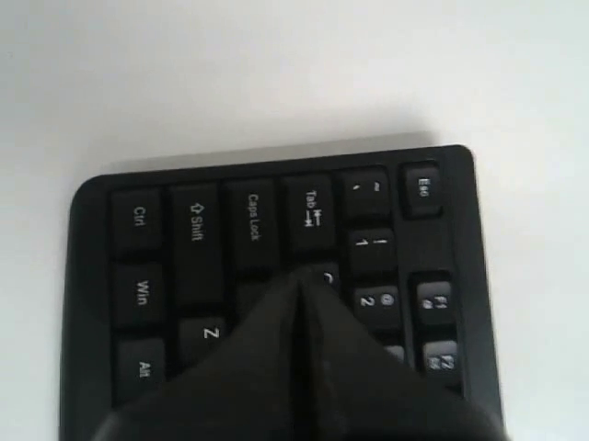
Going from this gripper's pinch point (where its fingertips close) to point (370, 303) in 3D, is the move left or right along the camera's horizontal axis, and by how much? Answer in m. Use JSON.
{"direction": "right", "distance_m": 0.023}

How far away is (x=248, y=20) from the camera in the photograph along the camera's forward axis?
0.174m

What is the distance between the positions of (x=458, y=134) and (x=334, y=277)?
7.5 cm

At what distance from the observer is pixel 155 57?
0.171 metres

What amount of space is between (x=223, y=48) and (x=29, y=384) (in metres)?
0.138

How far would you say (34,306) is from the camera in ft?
0.523

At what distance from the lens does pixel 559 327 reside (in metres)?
0.168

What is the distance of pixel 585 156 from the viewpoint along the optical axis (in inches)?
6.84

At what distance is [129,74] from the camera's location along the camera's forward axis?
0.558 ft

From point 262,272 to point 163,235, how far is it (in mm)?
35

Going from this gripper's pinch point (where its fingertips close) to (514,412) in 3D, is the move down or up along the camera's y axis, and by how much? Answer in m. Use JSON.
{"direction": "down", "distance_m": 0.042}

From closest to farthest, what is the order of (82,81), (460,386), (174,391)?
(174,391)
(460,386)
(82,81)

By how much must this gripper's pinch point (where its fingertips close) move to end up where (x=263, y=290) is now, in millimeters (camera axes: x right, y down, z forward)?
(-11, -5, 27)

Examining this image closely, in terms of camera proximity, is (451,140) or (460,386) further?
(451,140)

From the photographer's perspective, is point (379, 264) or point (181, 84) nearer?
point (379, 264)

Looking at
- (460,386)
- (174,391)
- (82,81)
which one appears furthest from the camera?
(82,81)

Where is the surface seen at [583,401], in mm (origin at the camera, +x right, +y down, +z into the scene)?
(105, 72, 165)

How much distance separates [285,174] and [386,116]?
49 millimetres

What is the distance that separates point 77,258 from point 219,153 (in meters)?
0.060

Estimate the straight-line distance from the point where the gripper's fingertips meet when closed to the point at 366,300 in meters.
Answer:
0.035

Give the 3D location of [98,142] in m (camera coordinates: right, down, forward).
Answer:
(-0.072, -0.021, 0.167)

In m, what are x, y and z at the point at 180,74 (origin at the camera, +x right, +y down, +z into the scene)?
(-0.042, -0.048, 0.171)

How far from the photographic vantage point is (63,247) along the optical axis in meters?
0.162

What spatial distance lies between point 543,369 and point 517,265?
1.51 inches

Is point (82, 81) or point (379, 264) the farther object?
point (82, 81)

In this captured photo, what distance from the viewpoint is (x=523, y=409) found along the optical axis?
16.4 centimetres

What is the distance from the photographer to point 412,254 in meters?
0.150
